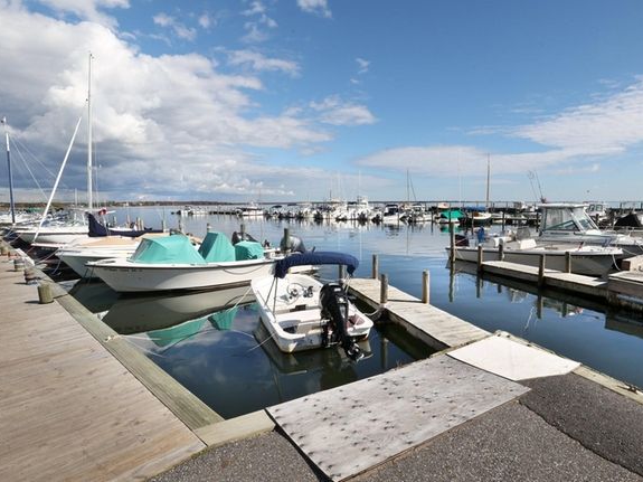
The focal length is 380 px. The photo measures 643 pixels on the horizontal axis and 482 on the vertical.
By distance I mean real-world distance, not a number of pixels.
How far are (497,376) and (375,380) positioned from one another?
2.04 metres

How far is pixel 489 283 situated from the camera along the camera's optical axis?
61.2 feet

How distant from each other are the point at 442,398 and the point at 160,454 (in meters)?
3.77

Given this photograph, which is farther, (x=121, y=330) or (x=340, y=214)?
(x=340, y=214)

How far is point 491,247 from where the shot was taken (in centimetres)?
2246

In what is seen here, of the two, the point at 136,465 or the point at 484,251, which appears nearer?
the point at 136,465

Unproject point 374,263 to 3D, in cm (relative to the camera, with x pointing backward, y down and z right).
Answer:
(-1713, 103, 243)

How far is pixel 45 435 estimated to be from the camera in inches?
194

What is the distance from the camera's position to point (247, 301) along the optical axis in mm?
16126

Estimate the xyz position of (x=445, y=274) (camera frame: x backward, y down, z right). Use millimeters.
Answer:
(-21365, 1947, 7191)

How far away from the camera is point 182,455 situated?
14.4ft

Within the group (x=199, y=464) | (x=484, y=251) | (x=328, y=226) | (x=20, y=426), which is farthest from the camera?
(x=328, y=226)

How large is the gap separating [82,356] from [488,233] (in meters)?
49.6

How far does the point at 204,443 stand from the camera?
4599 mm

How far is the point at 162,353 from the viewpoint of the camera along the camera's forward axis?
10756 mm

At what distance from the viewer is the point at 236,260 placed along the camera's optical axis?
18873 millimetres

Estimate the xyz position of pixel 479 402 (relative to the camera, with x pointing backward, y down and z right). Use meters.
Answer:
(-5.29, 2.32, 2.28)

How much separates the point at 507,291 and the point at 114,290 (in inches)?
686

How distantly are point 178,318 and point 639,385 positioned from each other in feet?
45.1

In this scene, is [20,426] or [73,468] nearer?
[73,468]

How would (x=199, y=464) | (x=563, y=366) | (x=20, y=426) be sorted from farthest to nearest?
(x=563, y=366)
(x=20, y=426)
(x=199, y=464)

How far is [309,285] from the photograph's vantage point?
12919mm

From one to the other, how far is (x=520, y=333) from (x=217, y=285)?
1238cm
